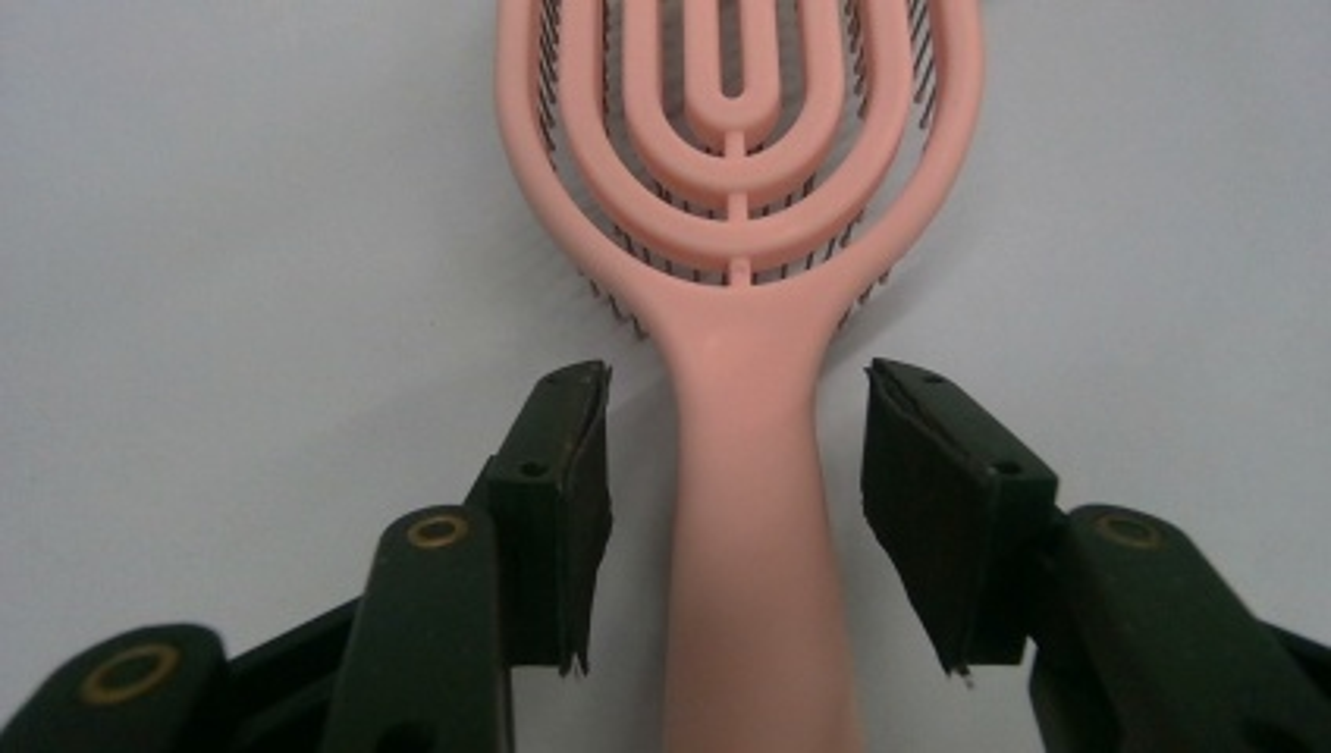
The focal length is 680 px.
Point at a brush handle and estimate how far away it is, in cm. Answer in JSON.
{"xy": [761, 679], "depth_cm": 8.4}
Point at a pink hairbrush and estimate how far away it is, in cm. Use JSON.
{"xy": [714, 243], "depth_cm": 10.1}
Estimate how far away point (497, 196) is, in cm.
13.4
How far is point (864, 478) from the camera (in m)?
0.095
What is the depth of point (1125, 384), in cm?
12.7
